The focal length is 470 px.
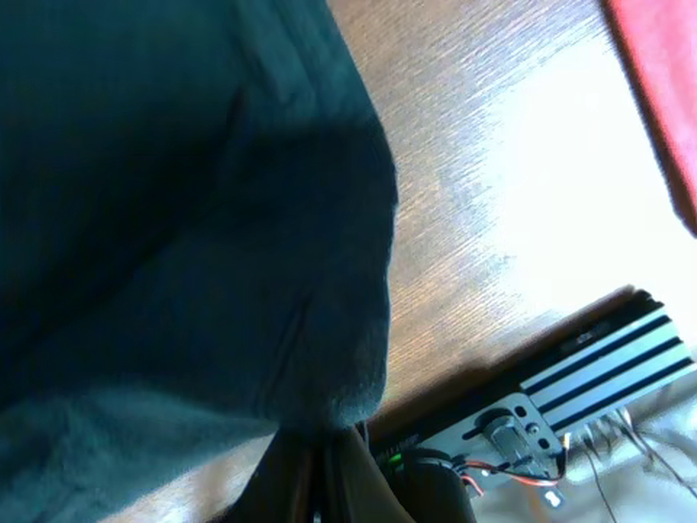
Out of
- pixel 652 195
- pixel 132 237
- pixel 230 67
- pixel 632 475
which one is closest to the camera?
pixel 230 67

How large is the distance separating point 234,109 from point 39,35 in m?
0.109

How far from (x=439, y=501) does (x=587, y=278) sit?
0.173 m

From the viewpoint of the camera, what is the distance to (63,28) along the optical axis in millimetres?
237

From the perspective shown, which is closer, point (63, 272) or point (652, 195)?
point (63, 272)

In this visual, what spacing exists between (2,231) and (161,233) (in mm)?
99

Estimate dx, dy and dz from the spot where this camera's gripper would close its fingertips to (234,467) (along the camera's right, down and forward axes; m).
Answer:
(-0.084, 0.129, 0.274)

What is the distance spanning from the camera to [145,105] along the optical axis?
256mm

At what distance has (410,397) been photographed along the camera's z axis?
0.350 metres

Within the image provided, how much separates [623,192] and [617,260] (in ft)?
0.150

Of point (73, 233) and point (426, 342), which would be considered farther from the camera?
point (426, 342)

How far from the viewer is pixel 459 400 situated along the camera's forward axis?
34.8 centimetres

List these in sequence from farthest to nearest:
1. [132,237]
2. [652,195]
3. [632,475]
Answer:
[632,475] → [652,195] → [132,237]

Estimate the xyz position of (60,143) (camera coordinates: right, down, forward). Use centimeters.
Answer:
(-16.6, -6.8, 25.8)

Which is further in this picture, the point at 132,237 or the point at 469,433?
the point at 469,433

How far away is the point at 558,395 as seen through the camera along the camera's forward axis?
33.1 cm

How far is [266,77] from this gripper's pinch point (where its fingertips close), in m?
0.208

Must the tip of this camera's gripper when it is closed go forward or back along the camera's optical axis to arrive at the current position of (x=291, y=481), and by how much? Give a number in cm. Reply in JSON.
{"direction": "back", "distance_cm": 3.1}

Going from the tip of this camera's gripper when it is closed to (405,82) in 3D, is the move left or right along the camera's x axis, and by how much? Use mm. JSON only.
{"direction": "right", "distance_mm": 39}

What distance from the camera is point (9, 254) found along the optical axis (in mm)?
271

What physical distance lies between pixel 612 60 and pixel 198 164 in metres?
0.237

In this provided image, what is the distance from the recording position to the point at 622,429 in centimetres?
36.7

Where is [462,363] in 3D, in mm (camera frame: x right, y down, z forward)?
(80, 72, 340)

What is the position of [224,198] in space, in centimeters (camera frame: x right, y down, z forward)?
(-7.1, -3.6, 26.5)

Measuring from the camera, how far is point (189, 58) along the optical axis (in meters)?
0.249

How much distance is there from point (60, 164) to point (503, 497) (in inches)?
14.68

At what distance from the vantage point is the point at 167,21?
9.48 inches
